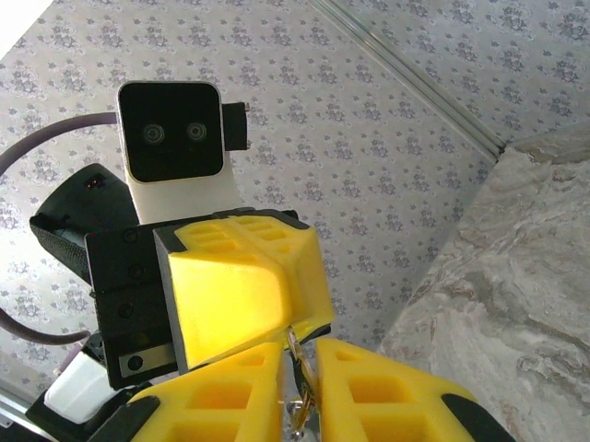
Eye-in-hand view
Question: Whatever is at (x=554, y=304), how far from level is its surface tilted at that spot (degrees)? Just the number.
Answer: 0

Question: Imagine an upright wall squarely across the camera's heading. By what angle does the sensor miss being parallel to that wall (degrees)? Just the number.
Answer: 9

